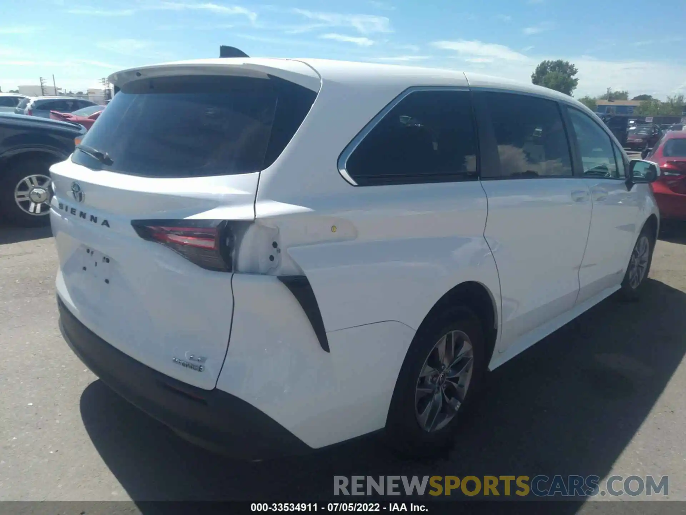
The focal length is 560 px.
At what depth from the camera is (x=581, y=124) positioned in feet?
14.1

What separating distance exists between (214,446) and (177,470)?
2.58 ft

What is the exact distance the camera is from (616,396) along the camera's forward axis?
12.2 ft

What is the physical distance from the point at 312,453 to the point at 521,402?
1.86 m

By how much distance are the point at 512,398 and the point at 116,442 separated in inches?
94.1

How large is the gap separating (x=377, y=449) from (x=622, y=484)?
1.25 meters

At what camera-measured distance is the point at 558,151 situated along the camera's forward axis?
12.7ft

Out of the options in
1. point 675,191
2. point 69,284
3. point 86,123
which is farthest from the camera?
point 86,123

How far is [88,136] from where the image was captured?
2986 mm

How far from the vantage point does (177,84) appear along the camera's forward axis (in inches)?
102

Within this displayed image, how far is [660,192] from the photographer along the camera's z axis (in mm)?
8031

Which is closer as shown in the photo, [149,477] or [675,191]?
[149,477]

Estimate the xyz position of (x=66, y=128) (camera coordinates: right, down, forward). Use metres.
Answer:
(-3.68, -1.72, 7.52)

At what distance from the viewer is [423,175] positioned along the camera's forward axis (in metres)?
2.72

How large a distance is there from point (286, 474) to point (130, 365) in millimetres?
972

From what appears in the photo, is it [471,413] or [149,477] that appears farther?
[471,413]

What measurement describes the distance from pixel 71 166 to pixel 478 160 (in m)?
2.14

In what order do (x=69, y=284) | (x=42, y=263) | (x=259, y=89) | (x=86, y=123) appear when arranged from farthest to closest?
(x=86, y=123), (x=42, y=263), (x=69, y=284), (x=259, y=89)

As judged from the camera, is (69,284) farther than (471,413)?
No

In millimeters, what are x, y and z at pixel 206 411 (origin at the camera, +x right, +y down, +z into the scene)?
(-502, 568, 2080)

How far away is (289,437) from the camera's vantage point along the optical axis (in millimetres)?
2143

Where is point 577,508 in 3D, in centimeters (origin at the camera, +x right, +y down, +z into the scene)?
(112, 119, 269)

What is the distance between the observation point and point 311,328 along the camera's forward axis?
2107mm
